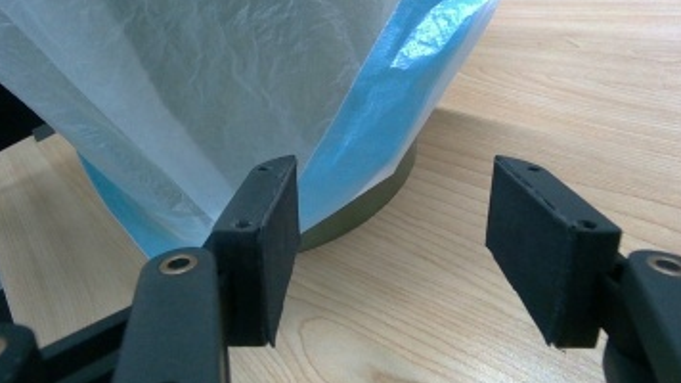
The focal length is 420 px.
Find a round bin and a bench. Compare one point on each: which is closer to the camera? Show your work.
Round bin: at (375, 200), depth: about 22.3 cm
Bench: at (624, 98), depth: about 25.3 cm
Comparison: 22.3 < 25.3
Closer: round bin
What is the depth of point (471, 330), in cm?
16.2
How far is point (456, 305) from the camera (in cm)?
17.2
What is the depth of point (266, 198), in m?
0.08
